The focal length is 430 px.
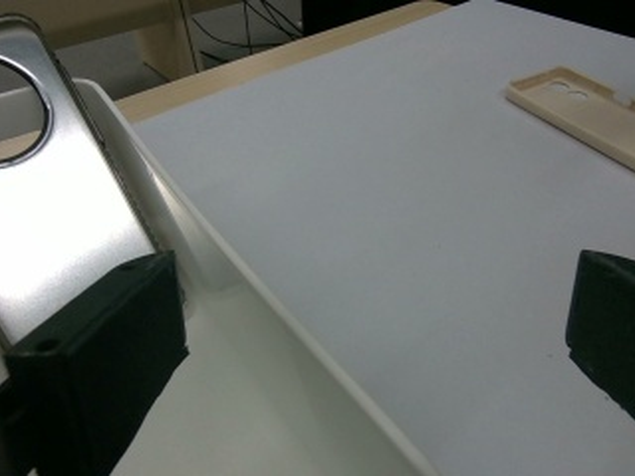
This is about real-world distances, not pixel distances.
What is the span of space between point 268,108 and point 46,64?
0.197m

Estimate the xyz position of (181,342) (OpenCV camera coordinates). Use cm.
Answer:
(-2.9, 2.2, 9.4)

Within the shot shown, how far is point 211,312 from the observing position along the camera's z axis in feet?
0.739

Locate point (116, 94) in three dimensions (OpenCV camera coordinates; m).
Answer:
(-0.833, -0.597, 1.826)

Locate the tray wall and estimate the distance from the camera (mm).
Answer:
(249, 288), 131 mm

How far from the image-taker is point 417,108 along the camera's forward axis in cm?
38.5

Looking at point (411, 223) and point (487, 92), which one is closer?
point (411, 223)

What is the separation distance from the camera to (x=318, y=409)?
0.135 m

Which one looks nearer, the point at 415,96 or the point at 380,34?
the point at 415,96

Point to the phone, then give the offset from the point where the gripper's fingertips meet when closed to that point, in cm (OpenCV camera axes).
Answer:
(18, 199), offset (-15.8, -2.6, 10.0)

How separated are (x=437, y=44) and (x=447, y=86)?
103 millimetres

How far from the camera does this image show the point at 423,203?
29.4cm

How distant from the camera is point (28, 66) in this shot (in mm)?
217

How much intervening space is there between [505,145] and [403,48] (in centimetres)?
20.5

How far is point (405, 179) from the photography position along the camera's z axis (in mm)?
313

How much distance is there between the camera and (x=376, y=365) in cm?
20.9

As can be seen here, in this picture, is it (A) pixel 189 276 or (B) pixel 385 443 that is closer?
(B) pixel 385 443

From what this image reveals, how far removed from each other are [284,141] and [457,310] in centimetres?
19.9

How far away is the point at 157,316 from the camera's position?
0.084 meters
